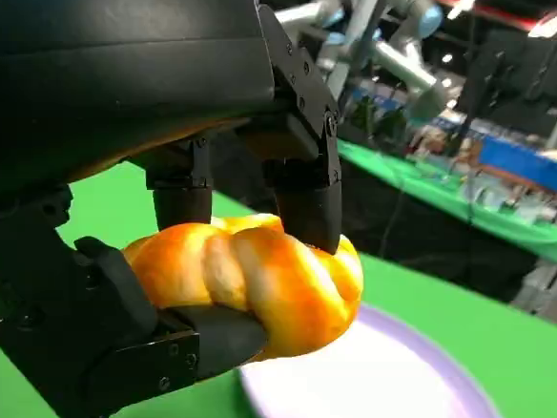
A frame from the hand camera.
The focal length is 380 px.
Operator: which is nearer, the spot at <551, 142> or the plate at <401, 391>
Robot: the plate at <401, 391>
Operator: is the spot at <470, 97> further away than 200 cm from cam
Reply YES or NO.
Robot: YES
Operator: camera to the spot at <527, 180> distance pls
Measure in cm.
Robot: 101.7 cm
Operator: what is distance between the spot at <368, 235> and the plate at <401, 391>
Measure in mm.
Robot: 739 mm
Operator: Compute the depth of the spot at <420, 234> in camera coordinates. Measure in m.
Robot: 1.001 m
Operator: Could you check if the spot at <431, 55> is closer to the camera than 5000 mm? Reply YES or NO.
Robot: YES
